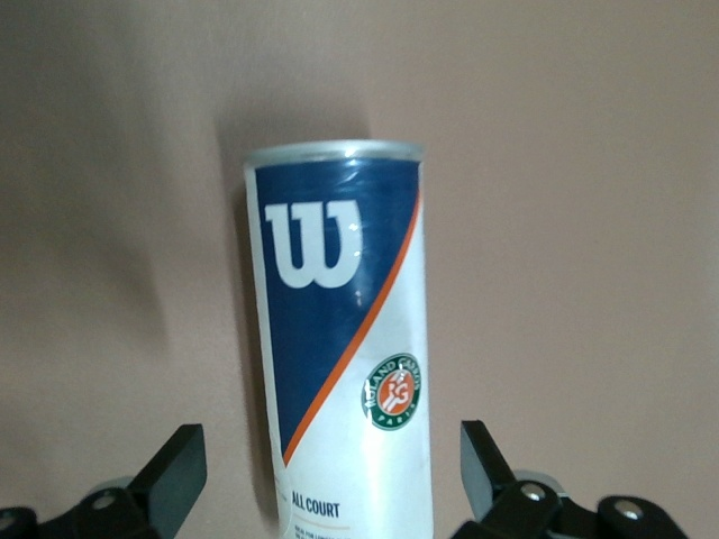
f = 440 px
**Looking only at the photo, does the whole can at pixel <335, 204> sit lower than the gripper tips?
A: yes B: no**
B

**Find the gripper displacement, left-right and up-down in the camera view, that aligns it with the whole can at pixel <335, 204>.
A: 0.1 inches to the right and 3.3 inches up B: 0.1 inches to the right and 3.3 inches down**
A

